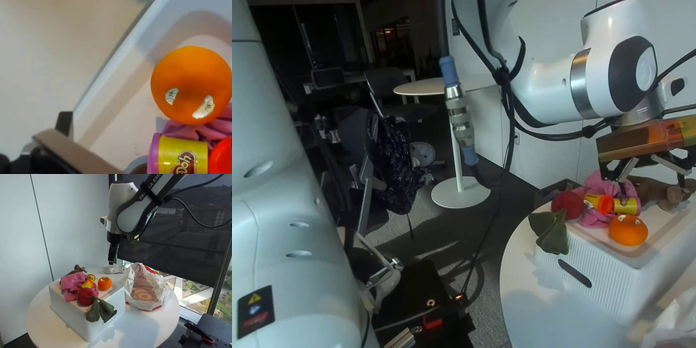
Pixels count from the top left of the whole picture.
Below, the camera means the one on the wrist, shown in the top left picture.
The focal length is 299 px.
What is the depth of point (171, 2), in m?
0.283
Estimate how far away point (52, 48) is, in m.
0.550
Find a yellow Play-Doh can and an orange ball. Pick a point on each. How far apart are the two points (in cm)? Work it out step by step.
Yellow Play-Doh can: at (184, 158), depth: about 30.1 cm
Orange ball: at (192, 83), depth: about 26.3 cm
Gap across the image: about 7.5 cm
Depth gap = 30.1 - 26.3 = 3.8 cm
Straight-line distance = sqrt(gap across the image^2 + depth gap^2) = sqrt(7.5^2 + 3.8^2) = 8.4 cm
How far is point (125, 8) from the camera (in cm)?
46.7
